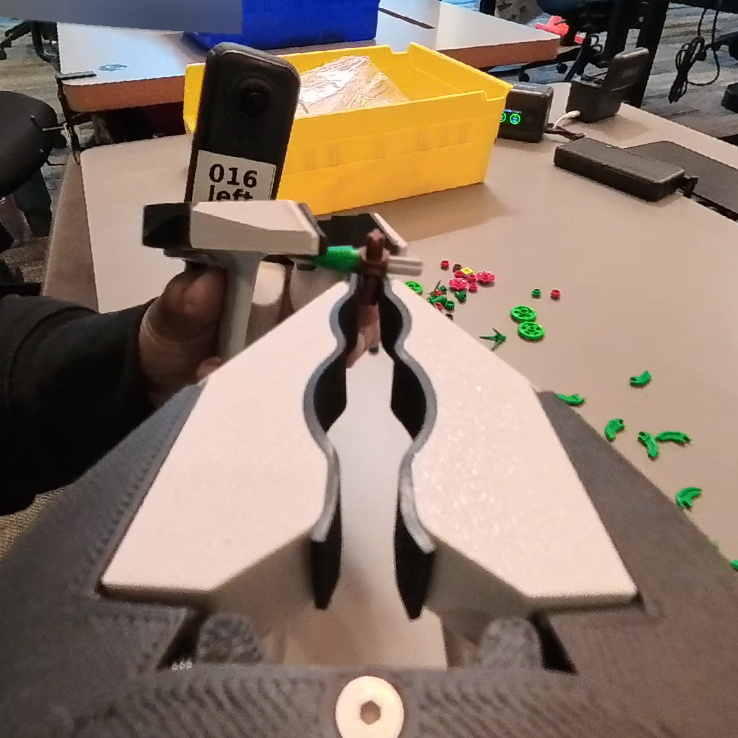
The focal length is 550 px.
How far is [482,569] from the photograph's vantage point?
0.222 feet

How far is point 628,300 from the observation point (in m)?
0.434

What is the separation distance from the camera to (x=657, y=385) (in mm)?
366

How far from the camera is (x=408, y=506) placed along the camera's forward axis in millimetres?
76

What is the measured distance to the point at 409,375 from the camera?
0.332 feet

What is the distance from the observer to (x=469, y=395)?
0.094 m

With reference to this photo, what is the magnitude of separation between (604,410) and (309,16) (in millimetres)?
740

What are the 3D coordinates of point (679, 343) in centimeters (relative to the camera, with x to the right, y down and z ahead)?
(22.4, -2.1, 39.6)

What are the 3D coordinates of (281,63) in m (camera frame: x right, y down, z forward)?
(-0.041, -0.147, 0.255)

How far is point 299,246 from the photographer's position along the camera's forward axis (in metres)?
0.146

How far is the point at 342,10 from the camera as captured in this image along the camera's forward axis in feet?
2.617

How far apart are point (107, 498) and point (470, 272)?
411 mm

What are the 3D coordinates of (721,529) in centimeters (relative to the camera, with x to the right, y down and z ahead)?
(18.1, 8.0, 28.9)

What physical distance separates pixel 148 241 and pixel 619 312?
1.158 feet

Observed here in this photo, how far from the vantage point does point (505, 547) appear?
7.0 centimetres
